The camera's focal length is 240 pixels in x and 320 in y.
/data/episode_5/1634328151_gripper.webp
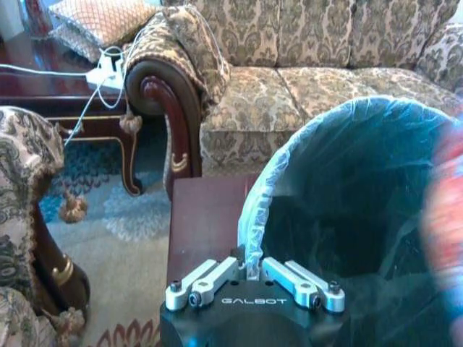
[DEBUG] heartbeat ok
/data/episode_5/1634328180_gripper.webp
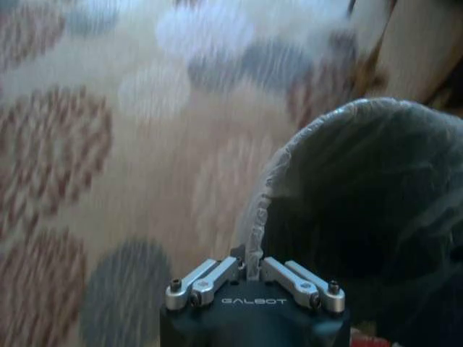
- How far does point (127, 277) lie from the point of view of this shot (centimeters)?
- The depth of point (127, 277) is 59.8 cm.
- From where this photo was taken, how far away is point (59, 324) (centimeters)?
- The camera is separated from point (59, 324) by 52.8 cm.
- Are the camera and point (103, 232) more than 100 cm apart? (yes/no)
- no
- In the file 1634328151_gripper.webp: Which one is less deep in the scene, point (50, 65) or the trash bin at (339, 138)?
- Of point (50, 65) and the trash bin at (339, 138), the camera is closer to the trash bin at (339, 138).
